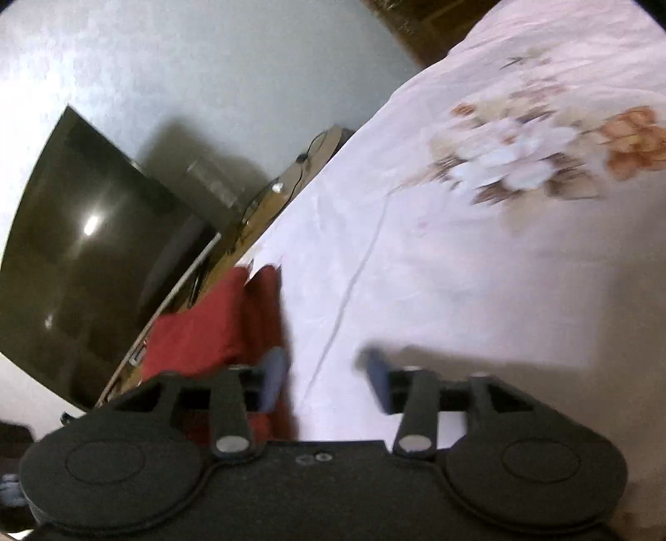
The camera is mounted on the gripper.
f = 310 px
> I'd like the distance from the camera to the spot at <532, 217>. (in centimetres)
14.1 centimeters.
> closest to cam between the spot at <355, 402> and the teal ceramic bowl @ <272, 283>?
No teal ceramic bowl in view.
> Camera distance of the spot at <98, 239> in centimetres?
82.4 centimeters.
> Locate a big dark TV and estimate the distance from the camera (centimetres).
<83, 246>, 81.3 centimeters
